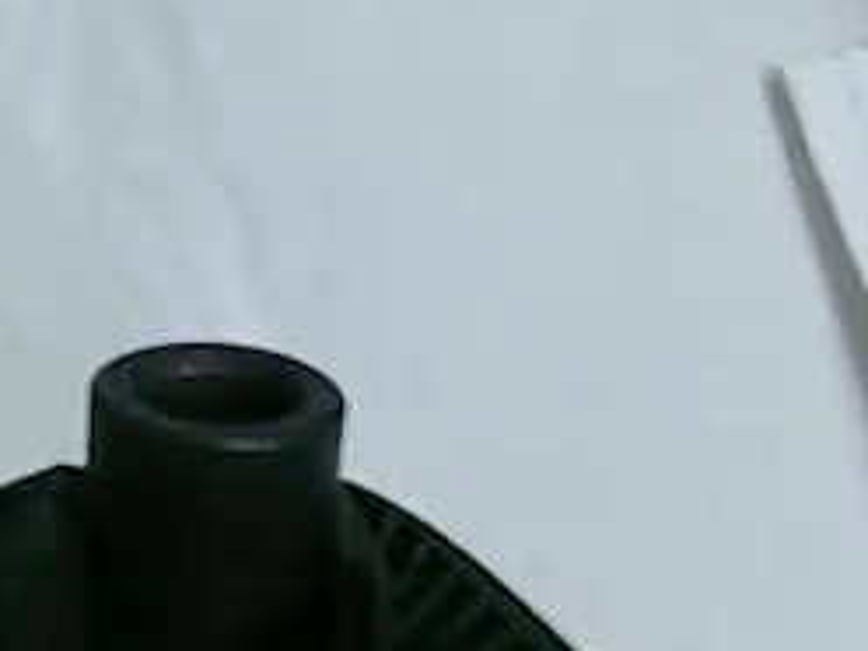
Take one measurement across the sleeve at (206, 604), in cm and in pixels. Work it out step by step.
Real size ≈ 2.1 cm
Endpoints: (91, 601), (340, 609)
Apparent size = sqrt((340 - 91)^2 + (609 - 601)^2) = 249 px
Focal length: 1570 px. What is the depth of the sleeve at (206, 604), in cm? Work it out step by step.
Distance = focal length * real size / apparent size = 1570 * 2.1 / 249 = 13.2 cm
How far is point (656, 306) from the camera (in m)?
0.269
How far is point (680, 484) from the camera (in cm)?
26.2
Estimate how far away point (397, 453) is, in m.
0.261
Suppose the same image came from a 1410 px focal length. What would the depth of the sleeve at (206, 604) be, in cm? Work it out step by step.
Distance = focal length * real size / apparent size = 1410 * 2.1 / 249 = 11.9 cm
